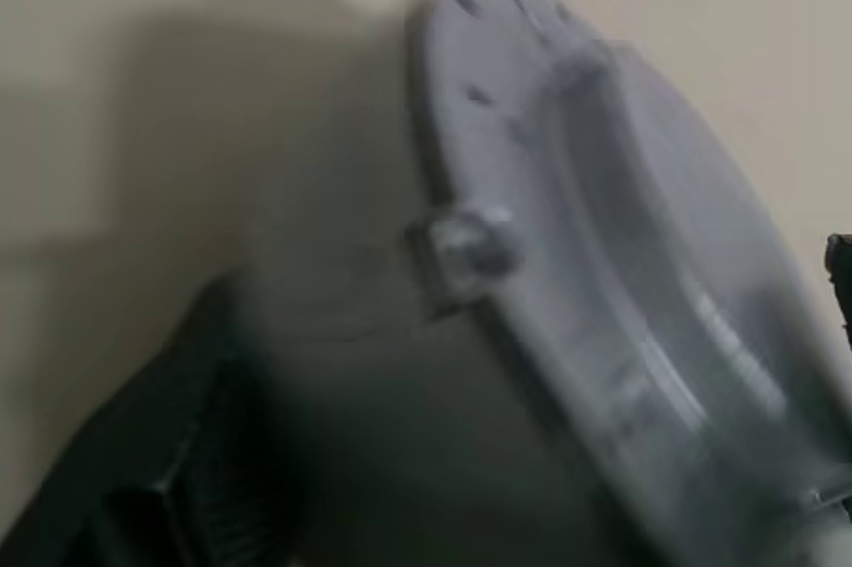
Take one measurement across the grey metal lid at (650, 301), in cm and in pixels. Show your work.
Physical span ≈ 6.5 cm
Endpoints: (427, 16), (811, 507)
Span in pixels = √((811 − 427)² + (507 − 16)²) = 623 px
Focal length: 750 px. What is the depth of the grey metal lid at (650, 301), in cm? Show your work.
Depth = focal length × physical span / span in pixels = 750 × 6.5 / 623 = 7.8 cm
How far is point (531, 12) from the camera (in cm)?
10.5
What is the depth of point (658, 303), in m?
0.07
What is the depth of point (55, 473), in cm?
6.1
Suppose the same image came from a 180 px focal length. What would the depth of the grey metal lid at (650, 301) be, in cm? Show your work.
Depth = focal length × physical span / span in pixels = 180 × 6.5 / 623 = 1.9 cm
